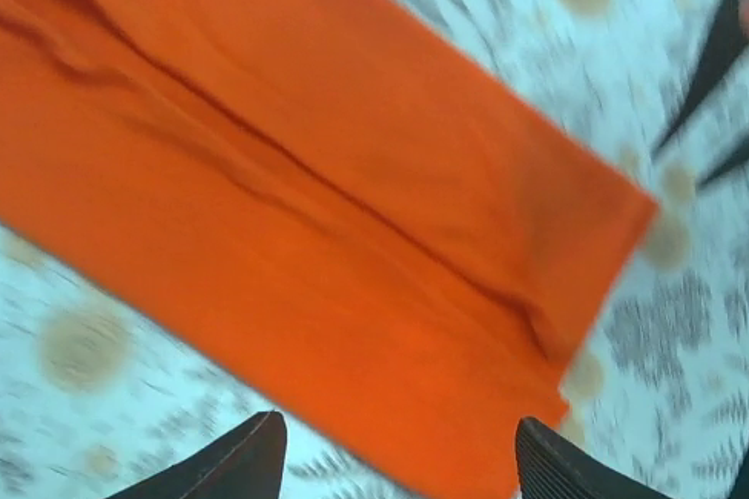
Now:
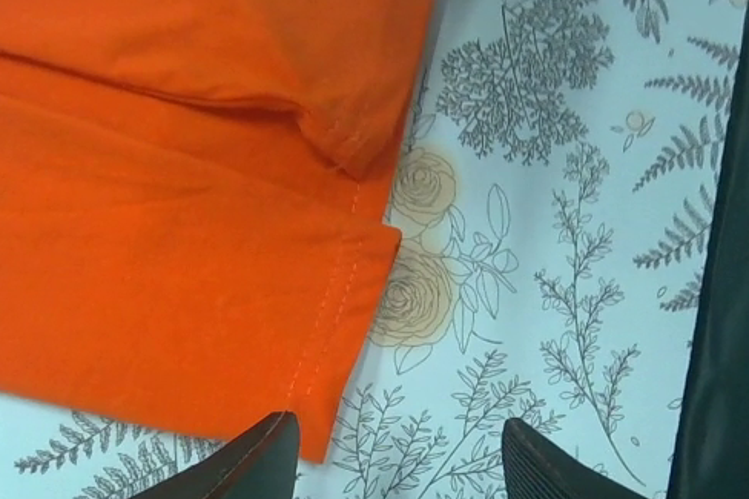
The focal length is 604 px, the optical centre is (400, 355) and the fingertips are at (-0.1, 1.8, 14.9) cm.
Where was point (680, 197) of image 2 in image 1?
[727, 435]
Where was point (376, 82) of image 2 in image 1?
[580, 307]
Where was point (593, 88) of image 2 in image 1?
[694, 350]
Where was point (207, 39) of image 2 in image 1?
[494, 247]
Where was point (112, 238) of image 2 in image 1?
[401, 347]
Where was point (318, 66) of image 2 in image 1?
[551, 288]
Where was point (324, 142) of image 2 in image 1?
[544, 334]
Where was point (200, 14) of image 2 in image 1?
[491, 230]
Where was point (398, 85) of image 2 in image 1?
[591, 314]
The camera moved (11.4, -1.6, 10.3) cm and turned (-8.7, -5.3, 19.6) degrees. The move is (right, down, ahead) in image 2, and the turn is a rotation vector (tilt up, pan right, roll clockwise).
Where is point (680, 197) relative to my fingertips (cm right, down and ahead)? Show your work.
Same point in image 1: (727, 435)
Lens distortion: small
Without the rotation = (727, 435) rotated by (8.7, 5.3, -19.6) degrees = (797, 215)
Parallax in x = 797 - 680 = 117 px
Pixels from centre = 797 - 400 = 397 px
Depth = (focal length × move right - pixels from centre × move ahead) / parallax = (604 × 11.4 - 397 × 10.3) / 117 = (6885.6 - 4089.1) / 117 = 2796.5 / 117 = 23.9 cm
Right of the camera = (x - centre x) × depth / focal length = (680 - 400) × 23.9 / 604 = 11.1 cm
Down from the camera = (y - centre y) × depth / focal length = (197 - 355) × 23.9 / 604 = -6.3 cm
From the fingertips = (right, down, depth) - fingertips = (11.1, -6.3, 23.9) - (-0.1, 1.8, 14.9) = (11.2, -8.1, 9.0) cm
Is that point where the fingertips would close? no
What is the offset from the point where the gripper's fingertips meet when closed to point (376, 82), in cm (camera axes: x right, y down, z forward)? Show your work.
Same point in image 1: (580, 307)
Lens distortion: small
Without the rotation = (580, 307) rotated by (8.7, 5.3, -19.6) degrees = (604, 140)
Parallax in x = 604 - 376 = 228 px
Pixels from centre = 604 - 400 = 204 px
Depth = (focal length × move right - pixels from centre × move ahead) / parallax = (604 × 11.4 - 204 × 10.3) / 228 = (6885.6 - 2101.2) / 228 = 4784.4 / 228 = 21.0 cm
Right of the camera = (x - centre x) × depth / focal length = (376 - 400) × 21.0 / 604 = -0.8 cm
Down from the camera = (y - centre y) × depth / focal length = (82 - 355) × 21.0 / 604 = -9.5 cm
From the fingertips = (right, down, depth) - fingertips = (-0.8, -9.5, 21.0) - (-0.1, 1.8, 14.9) = (-0.7, -11.3, 6.1) cm
Is that point where the fingertips would close? no
